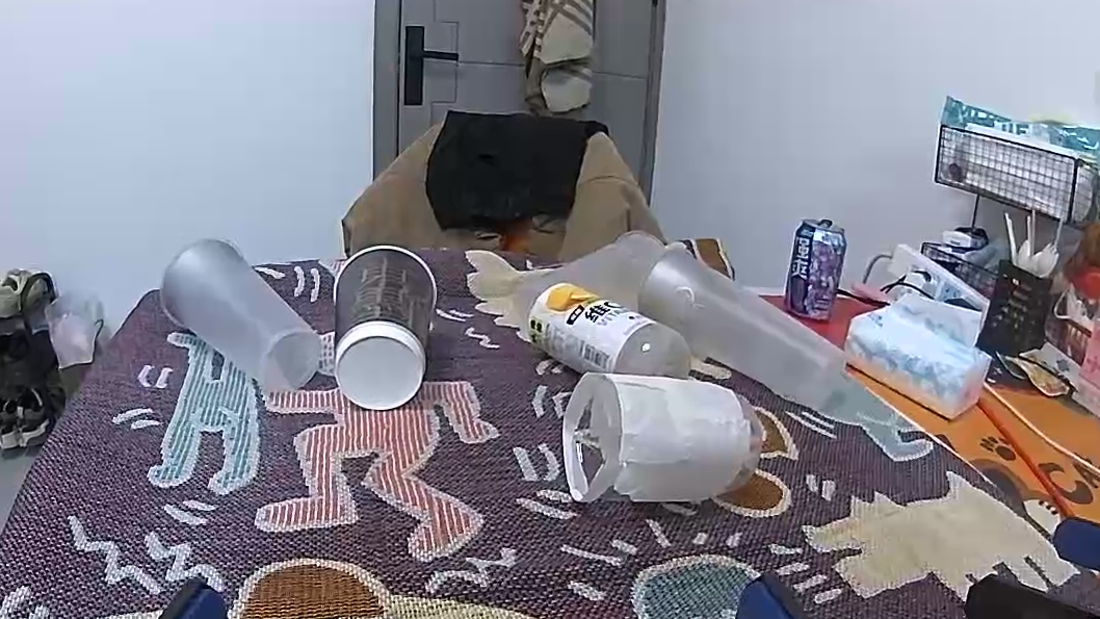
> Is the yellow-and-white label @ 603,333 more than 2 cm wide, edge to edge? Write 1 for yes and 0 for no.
1
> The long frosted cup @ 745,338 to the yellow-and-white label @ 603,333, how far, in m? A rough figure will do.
0.14 m
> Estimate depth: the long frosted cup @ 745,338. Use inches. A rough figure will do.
20 in
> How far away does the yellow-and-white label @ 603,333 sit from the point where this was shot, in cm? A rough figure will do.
46 cm
